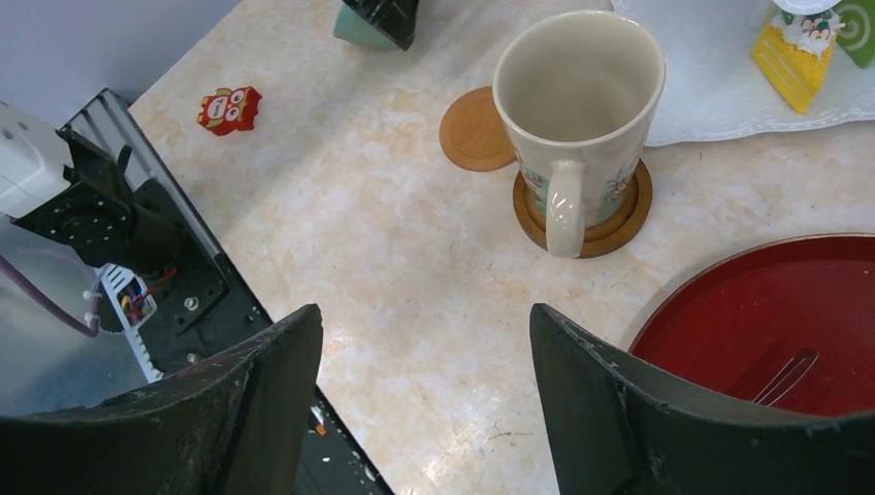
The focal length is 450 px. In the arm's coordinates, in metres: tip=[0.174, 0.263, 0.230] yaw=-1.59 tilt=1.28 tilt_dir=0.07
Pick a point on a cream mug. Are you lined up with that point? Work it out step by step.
Cream mug: at (578, 81)
Spot straight below the gripper: (508, 383)
Error right in the image ≈ 0.071 m
Error up in the image ≈ 0.177 m
Image right, in the arm's axes = (cos(yaw), sin(yaw)) = (cos(-1.59), sin(-1.59)) = (-0.019, -1.000)
Image up, in the arm's axes = (-sin(yaw), cos(yaw)) = (1.000, -0.019)
Move = error right × image right + error up × image up = 0.071 × (-0.019, -1.000) + 0.177 × (1.000, -0.019) = (0.176, -0.074) m
Goal = tip + move = (0.174, 0.263) + (0.176, -0.074) = (0.350, 0.189) m
Length of the move = √(0.176² + (-0.074)²) = 0.191 m
Lined up (within 0.02 m)? 0.191 ≥ 0.02, so no
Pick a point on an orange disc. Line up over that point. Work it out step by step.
Orange disc: at (475, 143)
Spot straight below the gripper: (508, 383)
Error right in the image ≈ -0.016 m
Error up in the image ≈ 0.213 m
Image right, in the arm's axes = (cos(yaw), sin(yaw)) = (cos(-1.59), sin(-1.59)) = (-0.019, -1.000)
Image up, in the arm's axes = (-sin(yaw), cos(yaw)) = (1.000, -0.019)
Move = error right × image right + error up × image up = -0.016 × (-0.019, -1.000) + 0.213 × (1.000, -0.019) = (0.213, 0.012) m
Goal = tip + move = (0.174, 0.263) + (0.213, 0.012) = (0.387, 0.275) m
Length of the move = √(0.213² + 0.012²) = 0.213 m
Lined up to begin with (within 0.02 m)? 0.213 ≥ 0.02, so no
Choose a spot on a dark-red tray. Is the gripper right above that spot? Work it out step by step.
Dark-red tray: at (760, 330)
Spot straight below the gripper: (508, 383)
Error right in the image ≈ 0.175 m
Error up in the image ≈ 0.028 m
Image right, in the arm's axes = (cos(yaw), sin(yaw)) = (cos(-1.59), sin(-1.59)) = (-0.019, -1.000)
Image up, in the arm's axes = (-sin(yaw), cos(yaw)) = (1.000, -0.019)
Move = error right × image right + error up × image up = 0.175 × (-0.019, -1.000) + 0.028 × (1.000, -0.019) = (0.025, -0.176) m
Goal = tip + move = (0.174, 0.263) + (0.025, -0.176) = (0.199, 0.087) m
Length of the move = √(0.025² + (-0.176)²) = 0.178 m
Lined up (within 0.02 m)? 0.178 ≥ 0.02, so no
